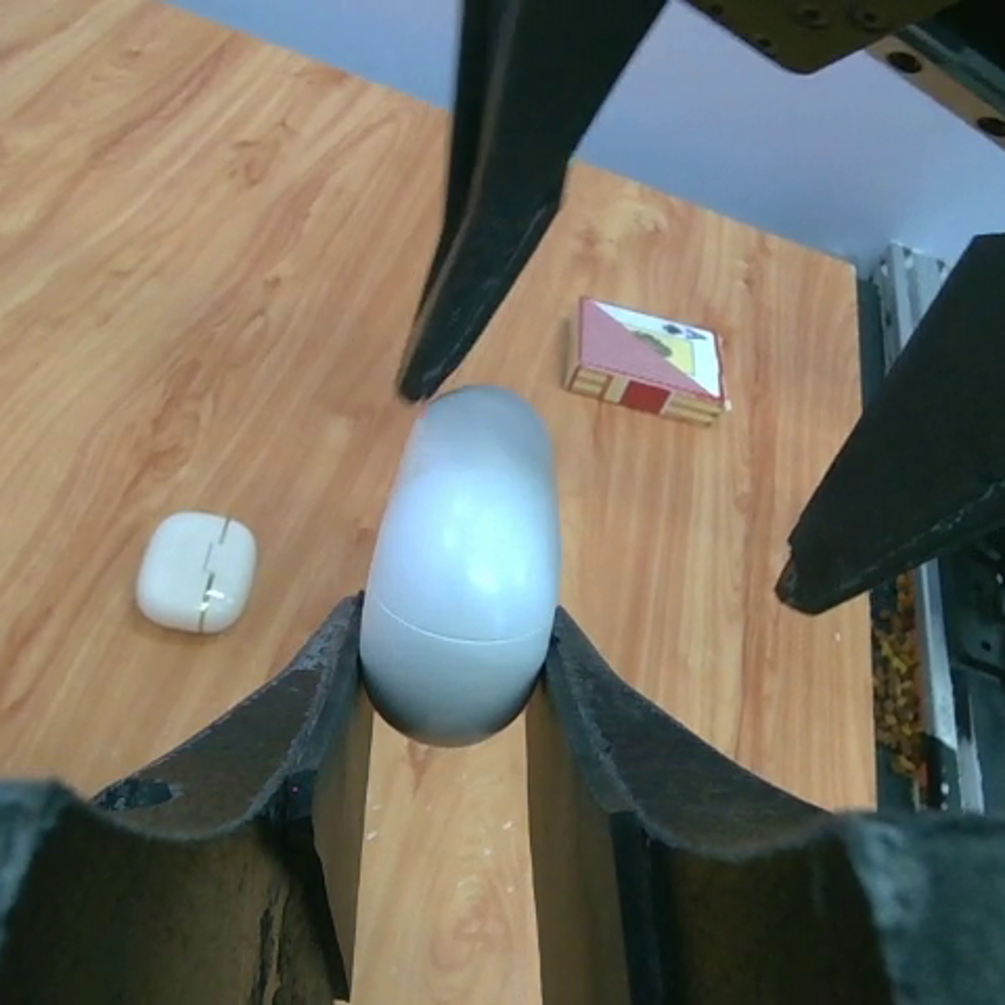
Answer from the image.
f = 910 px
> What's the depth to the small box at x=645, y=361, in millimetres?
530 millimetres
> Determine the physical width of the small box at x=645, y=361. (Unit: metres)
0.093 metres
